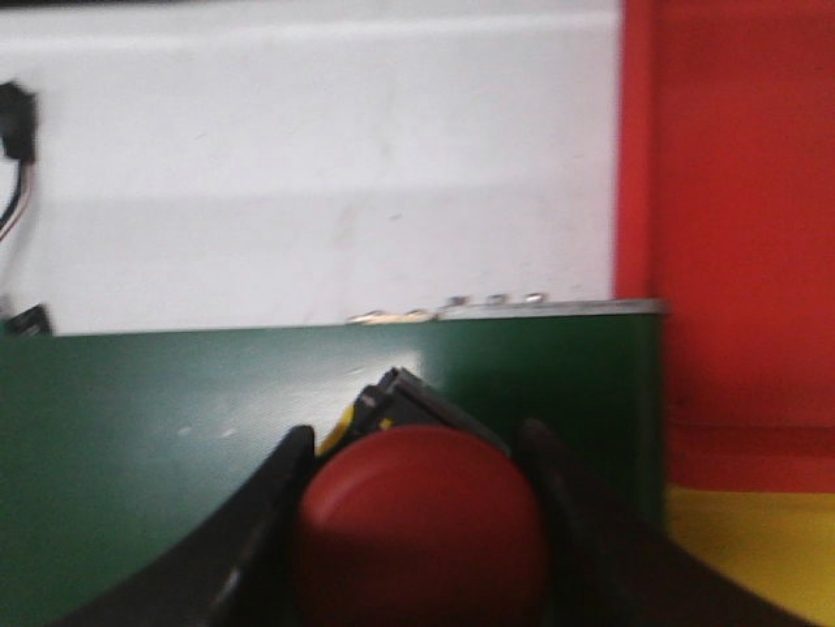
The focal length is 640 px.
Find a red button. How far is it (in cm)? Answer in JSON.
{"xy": [418, 529], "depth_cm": 8.3}
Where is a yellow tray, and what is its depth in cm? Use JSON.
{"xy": [750, 541], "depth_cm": 26.7}
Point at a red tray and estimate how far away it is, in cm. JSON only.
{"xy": [744, 210], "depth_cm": 29.3}
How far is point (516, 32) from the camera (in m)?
0.32
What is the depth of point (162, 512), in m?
0.23
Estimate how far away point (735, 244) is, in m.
0.29
